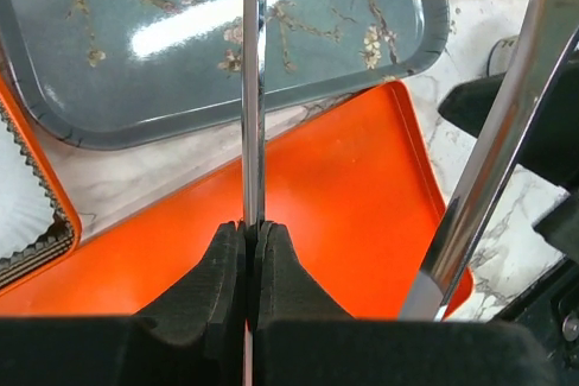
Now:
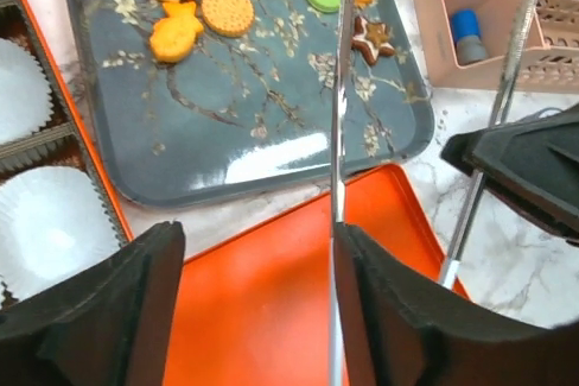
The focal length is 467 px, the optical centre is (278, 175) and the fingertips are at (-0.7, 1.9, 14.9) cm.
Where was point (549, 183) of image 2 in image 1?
out of view
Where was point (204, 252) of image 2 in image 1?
[165, 201]
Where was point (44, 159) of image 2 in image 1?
out of view
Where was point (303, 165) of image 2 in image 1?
[287, 83]
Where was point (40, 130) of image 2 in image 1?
out of view
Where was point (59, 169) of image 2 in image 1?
out of view
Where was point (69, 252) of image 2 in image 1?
out of view
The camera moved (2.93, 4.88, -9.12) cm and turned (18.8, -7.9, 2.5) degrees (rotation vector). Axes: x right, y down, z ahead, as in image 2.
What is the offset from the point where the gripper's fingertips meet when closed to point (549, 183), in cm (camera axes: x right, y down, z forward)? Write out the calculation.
Match in image 1: out of view, so can't triangulate
Estimated depth ≈ 20.3 cm
Right of the camera ≈ 12.0 cm
Down from the camera ≈ 0.4 cm
Offset = (right, down, depth) − fingertips = (12.0, 0.4, 20.3) − (-0.7, 1.9, 14.9) = (12.7, -1.5, 5.4) cm
Is that point where the fingertips would close? no
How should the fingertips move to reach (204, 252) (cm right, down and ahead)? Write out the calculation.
Match in image 1: (165, 201)
Lens distortion: small
With the camera's turn undone = (165, 201) rotated by (-18.8, 7.9, -2.5) degrees = (231, 365)
Parallax in y = 365 − 252 = 113 px
Pixels from centre = 365 − 175 = 190 px
Depth = (focal length × move down − pixels from centre × move ahead) / parallax = (467 × 4.88 − 190 × (-9.12)) / 113 = (2278.96 − (-1732.8)) / 113 = 4011.76 / 113 = 35.5 cm
Right of the camera = (x − centre x) × depth / focal length = (204 − 278) × 35.5 / 467 = -5.6 cm
Down from the camera = (y − centre y) × depth / focal length = (252 − 175) × 35.5 / 467 = 5.9 cm
Offset = (right, down, depth) − fingertips = (-5.6, 5.9, 35.5) − (-0.7, 1.9, 14.9) = (-4.9, 4.0, 20.6) cm
Is that point where the fingertips would close? no
